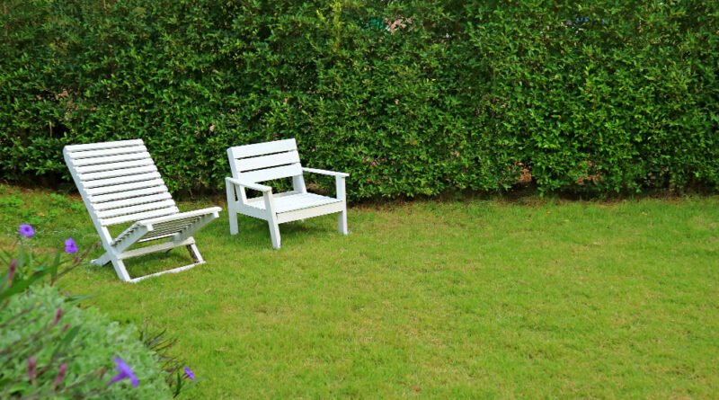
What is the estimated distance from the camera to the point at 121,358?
2.00m

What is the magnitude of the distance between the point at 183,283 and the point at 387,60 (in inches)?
131

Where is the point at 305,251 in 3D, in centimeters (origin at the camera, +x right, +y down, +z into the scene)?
(-49, 46, 547)

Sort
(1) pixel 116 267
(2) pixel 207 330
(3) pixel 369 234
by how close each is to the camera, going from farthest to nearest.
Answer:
(3) pixel 369 234 > (1) pixel 116 267 > (2) pixel 207 330

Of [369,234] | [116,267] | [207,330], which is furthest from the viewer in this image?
[369,234]

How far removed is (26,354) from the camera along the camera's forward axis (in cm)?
173

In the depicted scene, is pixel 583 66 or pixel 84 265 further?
pixel 583 66

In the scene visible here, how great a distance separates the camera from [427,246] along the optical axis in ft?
18.3

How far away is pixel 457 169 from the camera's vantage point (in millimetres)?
6859

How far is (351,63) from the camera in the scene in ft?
21.7

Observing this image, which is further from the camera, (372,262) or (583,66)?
(583,66)

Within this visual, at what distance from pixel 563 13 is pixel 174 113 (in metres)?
4.39

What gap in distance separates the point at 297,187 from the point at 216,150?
1061 mm

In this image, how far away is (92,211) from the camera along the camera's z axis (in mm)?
4949

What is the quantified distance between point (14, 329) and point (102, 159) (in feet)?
12.2

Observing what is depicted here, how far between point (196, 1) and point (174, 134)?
1.47 meters

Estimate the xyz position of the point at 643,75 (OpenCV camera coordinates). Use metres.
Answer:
(3.04, -1.33, 6.47)

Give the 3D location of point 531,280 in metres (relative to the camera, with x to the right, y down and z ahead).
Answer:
(1.32, 0.62, 4.62)

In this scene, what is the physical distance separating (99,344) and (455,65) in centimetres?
544

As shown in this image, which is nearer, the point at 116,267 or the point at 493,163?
the point at 116,267

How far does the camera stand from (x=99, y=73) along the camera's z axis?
674cm

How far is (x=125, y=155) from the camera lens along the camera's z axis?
5434 mm

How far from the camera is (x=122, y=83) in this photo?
21.9 feet
